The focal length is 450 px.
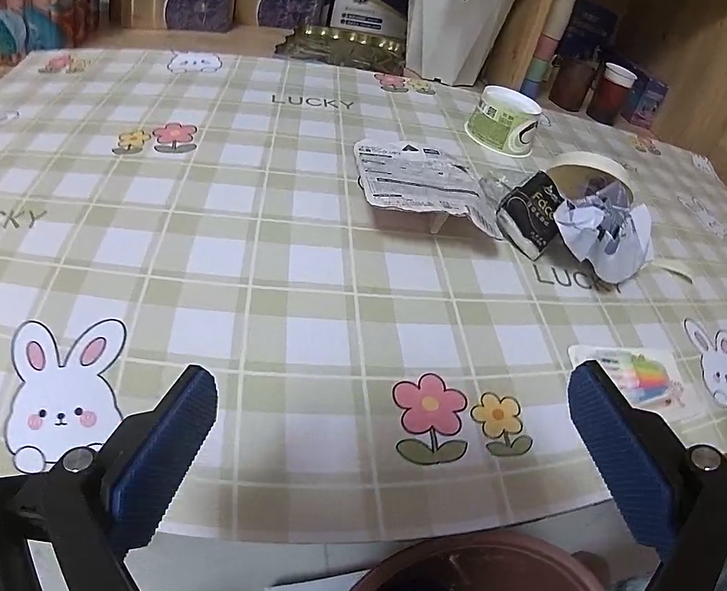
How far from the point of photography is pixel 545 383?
0.844ft

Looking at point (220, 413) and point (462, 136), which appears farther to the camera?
point (462, 136)

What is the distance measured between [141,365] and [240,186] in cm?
16.7

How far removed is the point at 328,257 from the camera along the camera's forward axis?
29.6 cm

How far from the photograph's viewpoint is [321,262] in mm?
291

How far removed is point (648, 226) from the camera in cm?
31.0

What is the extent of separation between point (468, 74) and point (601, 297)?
0.472m

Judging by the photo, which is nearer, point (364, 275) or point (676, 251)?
point (364, 275)

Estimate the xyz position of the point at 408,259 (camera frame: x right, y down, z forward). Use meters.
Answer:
(0.032, -0.025, 0.310)

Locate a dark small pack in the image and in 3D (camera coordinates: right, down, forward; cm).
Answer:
[530,211], at (13.0, -6.4, 32.5)

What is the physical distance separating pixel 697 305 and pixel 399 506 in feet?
1.148

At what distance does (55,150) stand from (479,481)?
41.1 cm

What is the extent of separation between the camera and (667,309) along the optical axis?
0.330 meters

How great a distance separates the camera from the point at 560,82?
2.272 feet

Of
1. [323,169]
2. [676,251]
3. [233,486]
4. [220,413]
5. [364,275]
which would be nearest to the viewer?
[233,486]

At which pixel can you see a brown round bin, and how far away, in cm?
[509,562], 35.1 cm

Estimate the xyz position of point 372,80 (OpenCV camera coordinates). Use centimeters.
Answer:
(0.9, -27.3, 52.3)

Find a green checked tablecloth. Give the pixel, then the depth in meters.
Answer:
[263, 265], 0.279 meters

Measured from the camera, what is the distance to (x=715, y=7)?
0.521 meters

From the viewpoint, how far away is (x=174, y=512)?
17.0 centimetres
